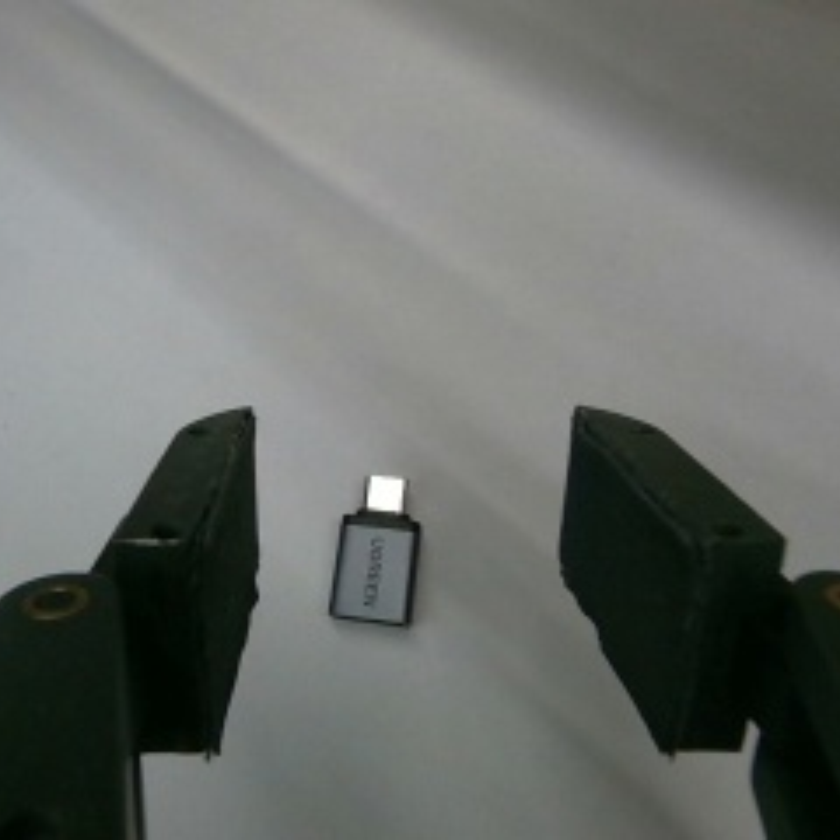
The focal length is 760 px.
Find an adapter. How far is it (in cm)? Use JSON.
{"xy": [379, 530], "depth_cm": 13.4}
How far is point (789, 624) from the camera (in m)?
0.065
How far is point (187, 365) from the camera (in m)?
0.157
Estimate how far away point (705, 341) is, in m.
0.146
